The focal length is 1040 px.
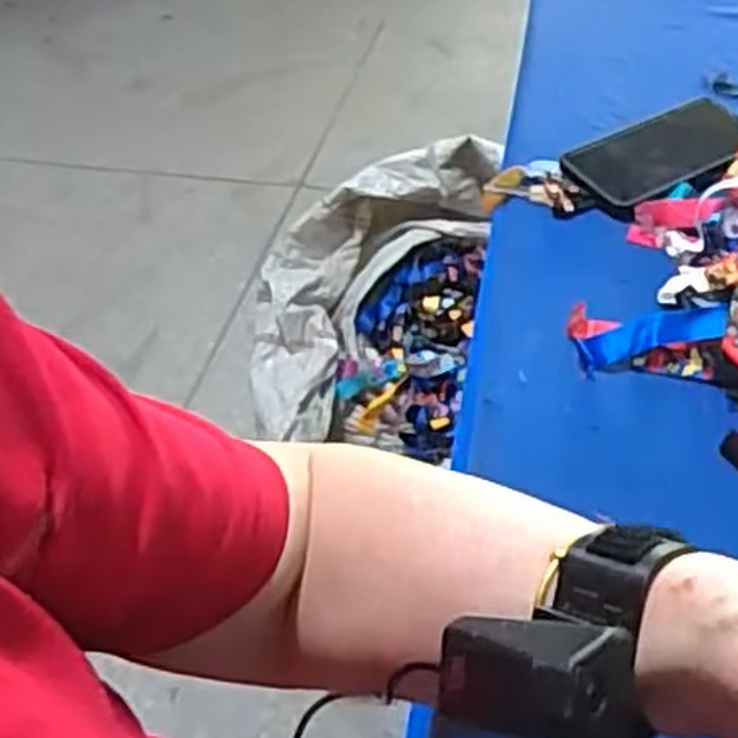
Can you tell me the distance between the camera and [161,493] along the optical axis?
363 mm

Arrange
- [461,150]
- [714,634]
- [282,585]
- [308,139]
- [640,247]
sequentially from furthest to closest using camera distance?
[308,139]
[461,150]
[640,247]
[282,585]
[714,634]

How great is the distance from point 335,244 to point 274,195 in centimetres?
83.1

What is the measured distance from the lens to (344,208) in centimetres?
137.8

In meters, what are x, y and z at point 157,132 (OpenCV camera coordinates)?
(-0.496, -0.556, 2.449)

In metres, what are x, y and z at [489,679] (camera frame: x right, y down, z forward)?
(0.036, 0.093, 0.317)

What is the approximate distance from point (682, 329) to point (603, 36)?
1.520 feet

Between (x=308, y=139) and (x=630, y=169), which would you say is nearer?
(x=630, y=169)

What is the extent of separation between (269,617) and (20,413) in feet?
0.503

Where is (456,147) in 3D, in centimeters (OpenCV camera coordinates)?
(11.5, -29.1, 133.9)

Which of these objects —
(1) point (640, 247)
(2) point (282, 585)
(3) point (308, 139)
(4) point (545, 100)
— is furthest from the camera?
(3) point (308, 139)

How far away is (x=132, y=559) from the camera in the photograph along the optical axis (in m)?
0.360

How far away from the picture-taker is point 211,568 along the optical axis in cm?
38.4

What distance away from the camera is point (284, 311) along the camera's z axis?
1384 mm

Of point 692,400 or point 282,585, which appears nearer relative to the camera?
point 282,585

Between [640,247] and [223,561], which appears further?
[640,247]

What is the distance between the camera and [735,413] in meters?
0.604

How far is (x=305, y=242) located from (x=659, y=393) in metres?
0.846

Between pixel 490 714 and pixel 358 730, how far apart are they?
0.993 meters

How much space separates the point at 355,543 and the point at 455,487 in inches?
1.71

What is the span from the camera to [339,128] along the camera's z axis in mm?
2273

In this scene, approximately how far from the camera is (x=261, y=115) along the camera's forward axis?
2442 mm

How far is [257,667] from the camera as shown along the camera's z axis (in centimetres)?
45.1
